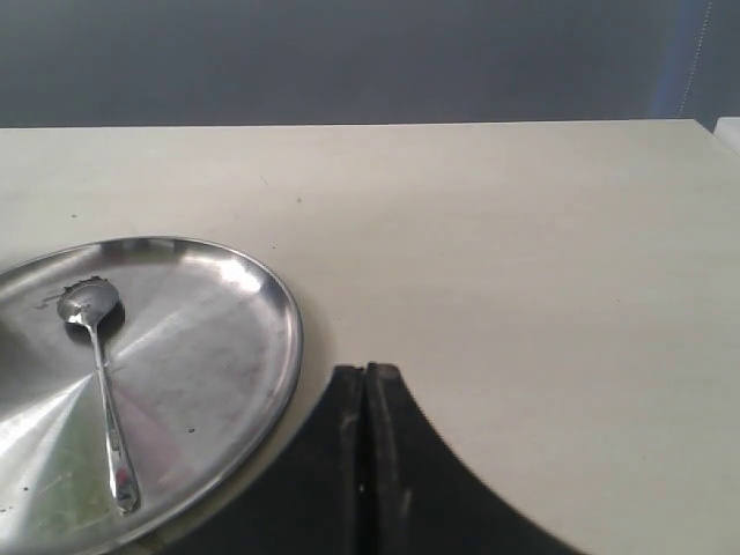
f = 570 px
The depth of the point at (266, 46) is 81.9 cm.
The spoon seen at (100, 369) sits 35.4 cm from the camera.
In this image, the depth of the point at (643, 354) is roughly 35.8 cm.
